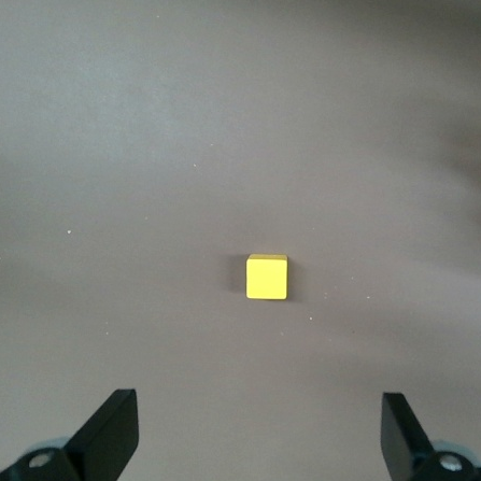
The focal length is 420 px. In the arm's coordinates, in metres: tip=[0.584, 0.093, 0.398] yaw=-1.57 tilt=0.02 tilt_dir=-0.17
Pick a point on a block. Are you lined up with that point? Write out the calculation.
Block: at (268, 270)
Going straight down, the gripper lands at: (278, 272)
Error right in the image ≈ -0.013 m
Error up in the image ≈ 0.002 m
Image right, in the arm's axes = (cos(yaw), sin(yaw)) = (cos(-1.57), sin(-1.57)) = (0.001, -1.000)
Image up, in the arm's axes = (-sin(yaw), cos(yaw)) = (1.000, 0.001)
Move = error right × image right + error up × image up = -0.013 × (0.001, -1.000) + 0.002 × (1.000, 0.001) = (0.002, 0.013) m
Target = tip + move = (0.584, 0.093) + (0.002, 0.013) = (0.586, 0.106) m
Length of the move = √(0.002² + 0.013²) = 0.013 m
Lined up (within 0.02 m)? 0.013 < 0.02, so yes
